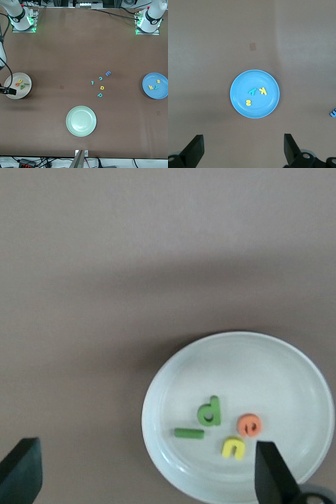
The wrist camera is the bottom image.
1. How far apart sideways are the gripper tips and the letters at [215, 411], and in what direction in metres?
0.056 metres right
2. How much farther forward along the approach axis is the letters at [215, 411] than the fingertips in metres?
0.222 metres
